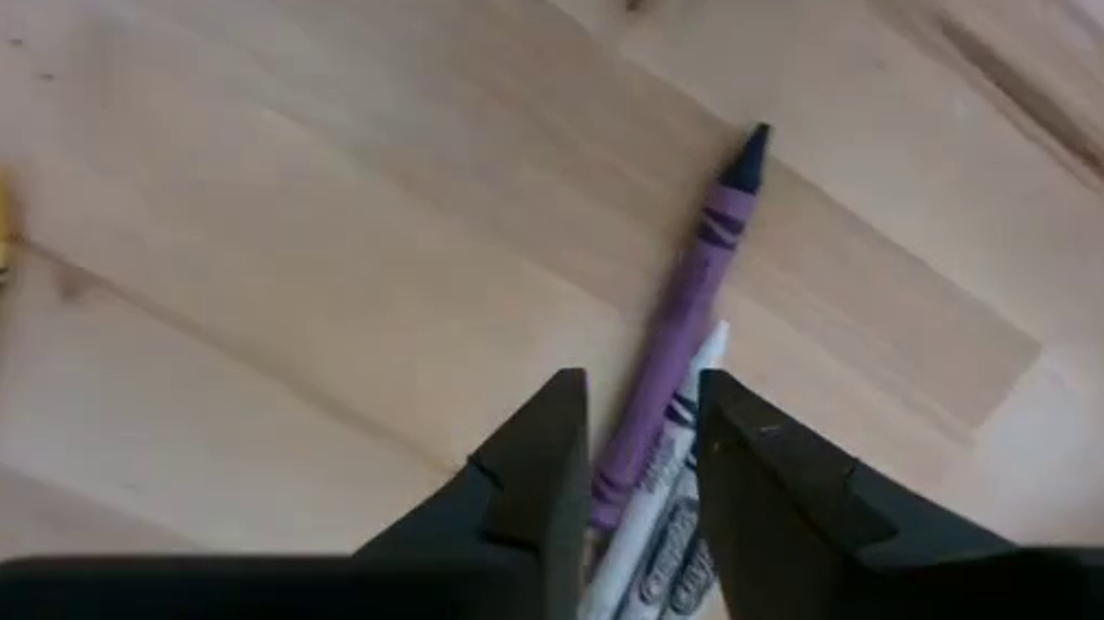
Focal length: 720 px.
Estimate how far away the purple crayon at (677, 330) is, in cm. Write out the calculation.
Physical span: about 9.3 cm
Edge pixels: (599, 526), (761, 126)
Apparent span = sqrt((761 - 599)^2 + (526 - 126)^2) = 432 px
Distance = focal length * physical span / apparent span = 720 * 9.3 / 432 = 15.5 cm
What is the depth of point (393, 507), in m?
0.159
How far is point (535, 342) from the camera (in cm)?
15.1
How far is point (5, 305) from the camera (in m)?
0.133
